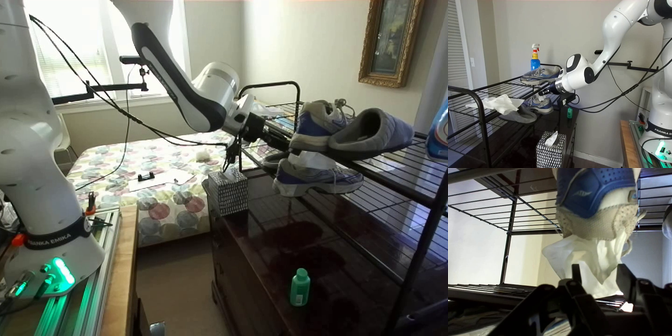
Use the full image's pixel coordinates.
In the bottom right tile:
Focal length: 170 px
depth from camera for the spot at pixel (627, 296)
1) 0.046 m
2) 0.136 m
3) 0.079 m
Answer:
2
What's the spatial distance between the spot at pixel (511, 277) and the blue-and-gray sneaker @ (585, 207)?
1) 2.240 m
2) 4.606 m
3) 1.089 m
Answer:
3
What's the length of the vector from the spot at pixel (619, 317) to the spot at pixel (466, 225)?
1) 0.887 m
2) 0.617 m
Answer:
1
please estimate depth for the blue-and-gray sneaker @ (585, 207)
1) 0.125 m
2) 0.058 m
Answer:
1
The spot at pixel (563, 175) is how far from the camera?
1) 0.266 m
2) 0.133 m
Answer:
2
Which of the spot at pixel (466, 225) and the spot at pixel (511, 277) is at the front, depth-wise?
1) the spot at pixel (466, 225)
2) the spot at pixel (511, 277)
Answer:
1
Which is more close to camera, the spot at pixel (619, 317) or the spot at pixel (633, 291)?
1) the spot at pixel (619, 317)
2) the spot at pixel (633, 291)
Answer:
1
